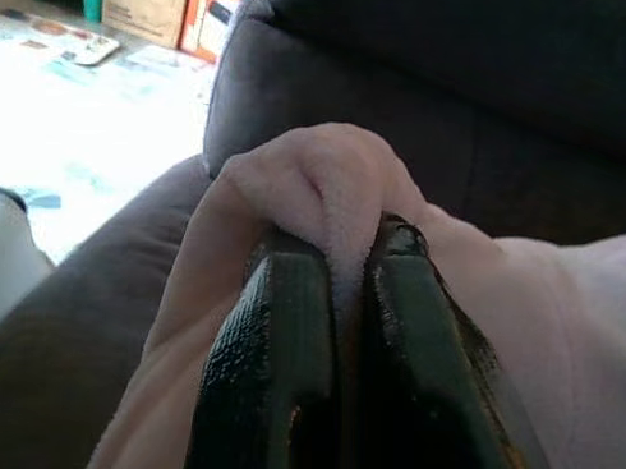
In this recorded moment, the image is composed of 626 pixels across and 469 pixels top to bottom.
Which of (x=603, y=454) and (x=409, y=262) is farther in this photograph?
(x=603, y=454)

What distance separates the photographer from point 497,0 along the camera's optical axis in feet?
1.51

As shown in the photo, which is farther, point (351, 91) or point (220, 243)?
point (351, 91)

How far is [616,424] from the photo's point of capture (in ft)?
0.33

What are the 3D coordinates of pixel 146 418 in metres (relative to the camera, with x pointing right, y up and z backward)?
(-0.032, -0.035, -0.098)

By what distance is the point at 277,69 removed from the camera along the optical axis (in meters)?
0.52

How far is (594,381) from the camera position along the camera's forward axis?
0.340ft

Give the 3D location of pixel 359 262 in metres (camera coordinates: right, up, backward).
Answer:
(0.007, -0.004, -0.079)

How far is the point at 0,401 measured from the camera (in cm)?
29.8

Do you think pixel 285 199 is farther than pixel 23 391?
No

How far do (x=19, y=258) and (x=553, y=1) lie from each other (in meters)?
0.82

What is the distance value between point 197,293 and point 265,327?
0.05 metres

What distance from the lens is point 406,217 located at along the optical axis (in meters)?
0.11

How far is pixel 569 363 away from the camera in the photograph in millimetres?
104

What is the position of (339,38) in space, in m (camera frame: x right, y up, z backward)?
(0.026, 0.196, -0.504)

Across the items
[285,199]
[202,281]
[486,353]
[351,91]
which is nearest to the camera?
[486,353]

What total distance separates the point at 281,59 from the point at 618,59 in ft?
1.04

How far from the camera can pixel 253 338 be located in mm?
63

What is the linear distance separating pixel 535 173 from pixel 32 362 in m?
0.47

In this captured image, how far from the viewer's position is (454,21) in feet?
1.55

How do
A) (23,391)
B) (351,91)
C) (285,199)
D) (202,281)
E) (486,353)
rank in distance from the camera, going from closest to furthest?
(486,353)
(285,199)
(202,281)
(23,391)
(351,91)

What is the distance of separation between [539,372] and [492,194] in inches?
17.63

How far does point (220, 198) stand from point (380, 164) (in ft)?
0.10
